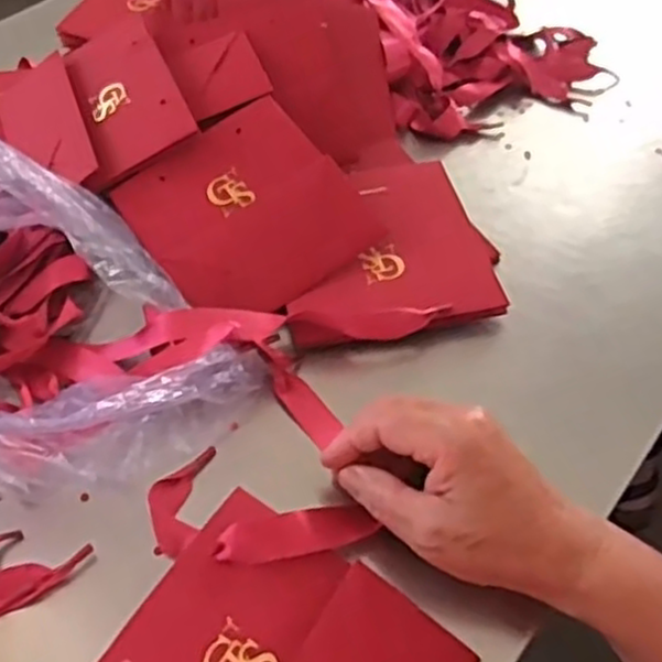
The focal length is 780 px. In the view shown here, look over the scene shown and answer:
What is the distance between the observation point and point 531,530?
0.39 metres

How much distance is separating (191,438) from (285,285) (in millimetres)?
120

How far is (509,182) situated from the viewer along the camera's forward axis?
622 millimetres

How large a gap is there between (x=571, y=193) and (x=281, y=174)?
0.23m

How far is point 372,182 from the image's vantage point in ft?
1.87

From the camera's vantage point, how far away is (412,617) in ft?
1.31

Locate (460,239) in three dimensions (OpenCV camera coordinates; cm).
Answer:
(8.9, -6.6, 55.1)

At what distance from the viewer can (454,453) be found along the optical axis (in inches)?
15.46

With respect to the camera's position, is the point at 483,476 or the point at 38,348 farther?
the point at 38,348

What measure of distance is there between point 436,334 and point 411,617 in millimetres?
189

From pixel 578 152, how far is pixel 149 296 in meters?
0.37

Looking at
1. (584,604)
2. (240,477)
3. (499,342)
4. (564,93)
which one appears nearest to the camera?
(584,604)

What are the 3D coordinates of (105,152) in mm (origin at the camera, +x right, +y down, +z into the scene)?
(-164, -129, 538)

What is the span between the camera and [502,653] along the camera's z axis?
1.358 feet

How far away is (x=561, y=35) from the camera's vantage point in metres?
0.75

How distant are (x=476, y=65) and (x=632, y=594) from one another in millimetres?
467

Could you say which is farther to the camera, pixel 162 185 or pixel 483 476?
pixel 162 185

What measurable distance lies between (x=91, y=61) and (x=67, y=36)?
2.63 inches

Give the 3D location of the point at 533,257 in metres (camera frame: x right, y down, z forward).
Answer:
(0.143, -0.055, 0.571)

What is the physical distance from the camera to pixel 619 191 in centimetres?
61.2

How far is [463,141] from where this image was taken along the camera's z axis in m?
0.65

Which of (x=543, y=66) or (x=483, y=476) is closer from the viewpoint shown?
(x=483, y=476)

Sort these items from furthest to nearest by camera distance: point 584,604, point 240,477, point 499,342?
point 499,342, point 240,477, point 584,604
